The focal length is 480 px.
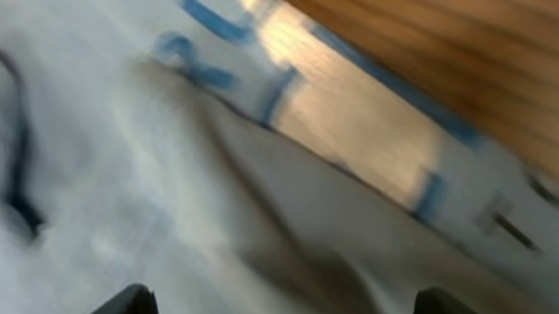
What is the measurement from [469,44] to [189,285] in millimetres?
105

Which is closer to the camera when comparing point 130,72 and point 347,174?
point 347,174

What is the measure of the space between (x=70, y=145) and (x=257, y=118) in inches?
2.96

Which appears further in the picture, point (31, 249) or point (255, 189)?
point (31, 249)

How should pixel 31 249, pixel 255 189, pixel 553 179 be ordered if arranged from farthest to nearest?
pixel 31 249
pixel 255 189
pixel 553 179

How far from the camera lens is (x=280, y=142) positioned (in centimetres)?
14.1

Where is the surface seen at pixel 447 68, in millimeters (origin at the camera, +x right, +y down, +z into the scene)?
(45, -24, 127)

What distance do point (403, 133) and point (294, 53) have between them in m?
0.038

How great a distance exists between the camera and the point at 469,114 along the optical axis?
0.126 metres

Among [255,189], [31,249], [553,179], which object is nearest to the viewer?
[553,179]

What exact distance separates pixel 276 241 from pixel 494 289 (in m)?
0.059

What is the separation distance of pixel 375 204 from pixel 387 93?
0.030 meters

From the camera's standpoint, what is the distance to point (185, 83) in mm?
152

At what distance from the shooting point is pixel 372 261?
0.131 m

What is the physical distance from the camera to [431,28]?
0.418 ft

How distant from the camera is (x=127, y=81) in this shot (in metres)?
0.157

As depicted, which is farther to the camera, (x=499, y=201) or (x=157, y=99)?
(x=157, y=99)

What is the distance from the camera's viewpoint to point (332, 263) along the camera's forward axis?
13.5cm

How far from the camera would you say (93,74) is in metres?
0.171

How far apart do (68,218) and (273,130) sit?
7.9 cm

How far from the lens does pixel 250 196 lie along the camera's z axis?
0.457 feet

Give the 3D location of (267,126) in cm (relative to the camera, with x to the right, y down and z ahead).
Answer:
(-0.4, -0.9, 14.6)

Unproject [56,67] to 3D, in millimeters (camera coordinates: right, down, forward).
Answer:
(-83, -34, 178)
